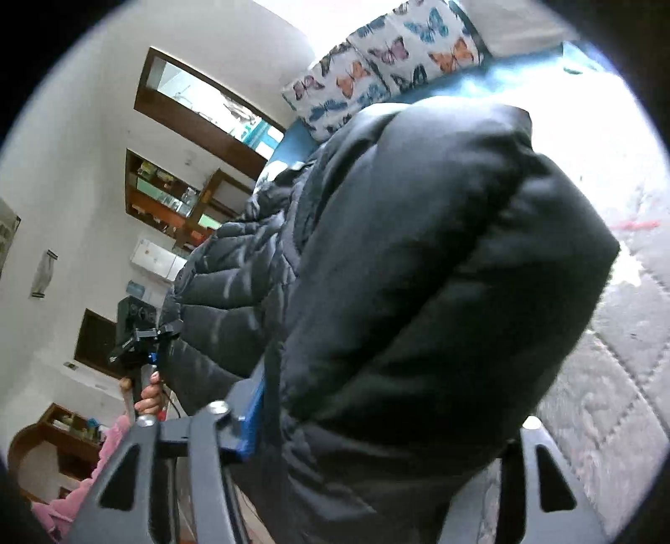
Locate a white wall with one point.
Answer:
(75, 137)

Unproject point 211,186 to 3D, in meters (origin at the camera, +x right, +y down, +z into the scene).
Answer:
(-1.325, -1.066, 2.385)

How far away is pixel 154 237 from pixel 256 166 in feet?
7.573

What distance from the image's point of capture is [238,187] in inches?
101.85

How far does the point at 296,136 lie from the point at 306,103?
236mm

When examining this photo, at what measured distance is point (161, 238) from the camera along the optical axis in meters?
3.429

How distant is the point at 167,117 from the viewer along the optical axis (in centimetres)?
168.1

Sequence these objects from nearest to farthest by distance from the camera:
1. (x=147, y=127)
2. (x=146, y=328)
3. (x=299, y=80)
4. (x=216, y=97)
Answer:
1. (x=146, y=328)
2. (x=299, y=80)
3. (x=147, y=127)
4. (x=216, y=97)

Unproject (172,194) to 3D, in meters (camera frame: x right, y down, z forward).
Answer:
(-2.137, -1.191, 2.740)

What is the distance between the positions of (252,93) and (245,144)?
0.847m

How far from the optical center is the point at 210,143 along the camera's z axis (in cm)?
205.0

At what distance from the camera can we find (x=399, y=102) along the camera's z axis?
1.028 m

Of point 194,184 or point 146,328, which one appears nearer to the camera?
point 146,328

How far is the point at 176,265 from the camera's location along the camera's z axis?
11.342 ft

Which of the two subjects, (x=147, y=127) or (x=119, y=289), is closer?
(x=147, y=127)

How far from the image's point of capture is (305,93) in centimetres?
125.7

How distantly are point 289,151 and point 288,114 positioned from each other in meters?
0.591

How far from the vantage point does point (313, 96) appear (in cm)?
126.0
